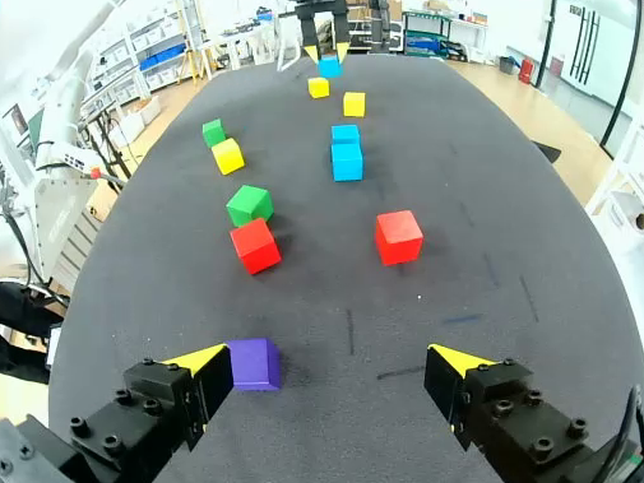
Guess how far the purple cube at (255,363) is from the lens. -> 6 in
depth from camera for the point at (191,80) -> 133 in
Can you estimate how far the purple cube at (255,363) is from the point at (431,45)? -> 173 in
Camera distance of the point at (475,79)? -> 99 in
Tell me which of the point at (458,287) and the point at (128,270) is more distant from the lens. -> the point at (128,270)
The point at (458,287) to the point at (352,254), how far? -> 4 in
